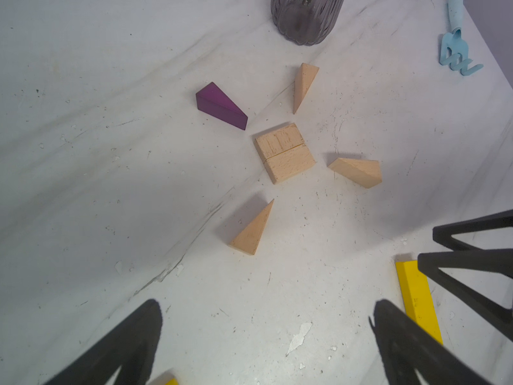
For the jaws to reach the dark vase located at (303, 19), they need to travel 5.1 cm to the right, 15.7 cm up and 34.0 cm forward.
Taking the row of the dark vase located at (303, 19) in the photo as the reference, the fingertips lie below it.
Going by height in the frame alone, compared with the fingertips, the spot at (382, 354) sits lower.
